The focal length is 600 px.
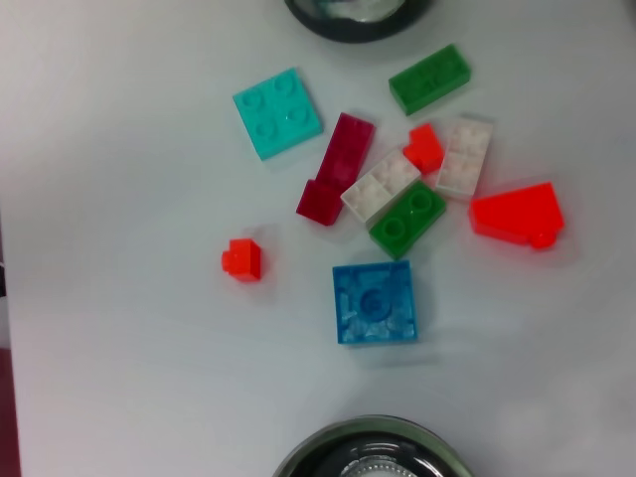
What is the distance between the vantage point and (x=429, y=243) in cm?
25.3

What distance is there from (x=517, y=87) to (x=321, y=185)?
9.6 centimetres

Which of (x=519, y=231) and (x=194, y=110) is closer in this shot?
(x=519, y=231)

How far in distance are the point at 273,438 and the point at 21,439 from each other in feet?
0.36

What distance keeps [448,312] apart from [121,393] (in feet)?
0.46

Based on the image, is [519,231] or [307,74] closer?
[519,231]

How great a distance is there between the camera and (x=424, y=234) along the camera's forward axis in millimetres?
254

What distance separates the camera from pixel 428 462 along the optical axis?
0.678 ft

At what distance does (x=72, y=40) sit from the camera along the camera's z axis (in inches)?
12.14

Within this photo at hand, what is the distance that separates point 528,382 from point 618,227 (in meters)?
0.07

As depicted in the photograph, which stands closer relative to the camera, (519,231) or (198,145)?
(519,231)

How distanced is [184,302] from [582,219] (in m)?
0.17

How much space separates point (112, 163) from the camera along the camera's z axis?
0.29m

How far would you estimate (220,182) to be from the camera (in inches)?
10.84

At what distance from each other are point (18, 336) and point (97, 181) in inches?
3.08

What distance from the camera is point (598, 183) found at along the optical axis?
9.79 inches

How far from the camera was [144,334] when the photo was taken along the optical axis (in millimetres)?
262

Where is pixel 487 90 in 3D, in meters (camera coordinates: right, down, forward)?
(0.072, -0.067, 0.266)

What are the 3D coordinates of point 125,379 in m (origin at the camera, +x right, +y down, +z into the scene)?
(-0.085, 0.058, 0.258)

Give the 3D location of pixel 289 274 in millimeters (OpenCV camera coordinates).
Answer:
(-15, 14, 259)

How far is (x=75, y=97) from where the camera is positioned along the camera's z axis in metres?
0.30
